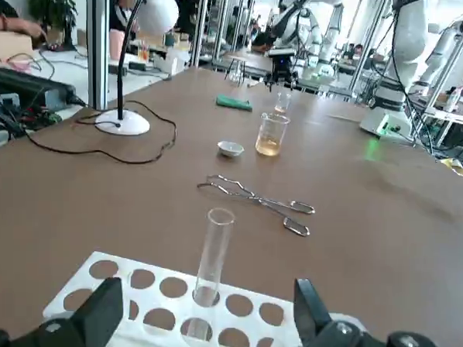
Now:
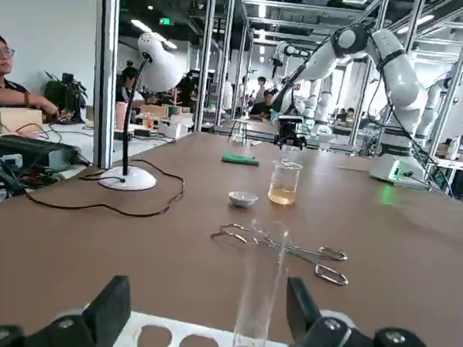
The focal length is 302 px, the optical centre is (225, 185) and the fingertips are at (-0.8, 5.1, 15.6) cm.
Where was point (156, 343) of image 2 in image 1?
[143, 281]
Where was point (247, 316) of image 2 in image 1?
[206, 264]
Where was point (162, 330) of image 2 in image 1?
[148, 273]
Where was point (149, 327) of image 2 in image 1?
[138, 270]
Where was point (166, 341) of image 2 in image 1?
[151, 280]
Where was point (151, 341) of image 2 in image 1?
[140, 280]
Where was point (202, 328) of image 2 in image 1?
[178, 273]
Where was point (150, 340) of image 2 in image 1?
[139, 279]
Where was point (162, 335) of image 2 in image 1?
[148, 276]
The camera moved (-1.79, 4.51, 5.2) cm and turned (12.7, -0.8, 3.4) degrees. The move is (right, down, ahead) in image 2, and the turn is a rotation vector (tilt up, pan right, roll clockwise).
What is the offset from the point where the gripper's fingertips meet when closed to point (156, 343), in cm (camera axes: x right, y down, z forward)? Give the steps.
Same point in image 1: (143, 281)
Lens distortion: small
Without the rotation = (143, 281) rotated by (-12.7, 0.8, -3.4) degrees = (148, 366)
Shift in y = 366 - 343 = 23 px
Pixels from centre = 366 - 185 = 181 px
Depth = (focal length · move down - pixels from centre · move ahead) / shift = (302 · 4.51 - 181 · 5.2) / 23 = (1362.02 - 941.2) / 23 = 420.82 / 23 = 18.3 cm
Right of the camera ≈ -4.3 cm
Down from the camera ≈ 9.7 cm
Offset = (right, down, depth) - fingertips = (-4.3, 9.7, 18.3) - (-0.8, 5.1, 15.6) = (-3.5, 4.6, 2.7) cm
Would closing now pinch that exact spot? no
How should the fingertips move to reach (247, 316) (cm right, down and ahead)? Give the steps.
Same point in image 1: (206, 264)
Lens distortion: small
Without the rotation = (206, 264) rotated by (-12.7, 0.8, -3.4) degrees = (216, 342)
Shift in x = 216 - 247 = -31 px
Pixels from centre = 216 - 225 = -9 px
Depth = (focal length · move right - pixels from centre · move ahead) / shift = (302 · (-1.79) - (-9) · 5.2) / (-31) = (-540.58 - (-46.8)) / (-31) = -493.78 / (-31) = 15.9 cm
Right of the camera = (x - centre x) · depth / focal length = (247 - 225) · 15.9 / 302 = 1.2 cm
Down from the camera = (y - centre y) · depth / focal length = (316 - 185) · 15.9 / 302 = 6.9 cm
Offset = (right, down, depth) - fingertips = (1.2, 6.9, 15.9) - (-0.8, 5.1, 15.6) = (2.0, 1.8, 0.3) cm
Would closing now pinch that exact spot? no
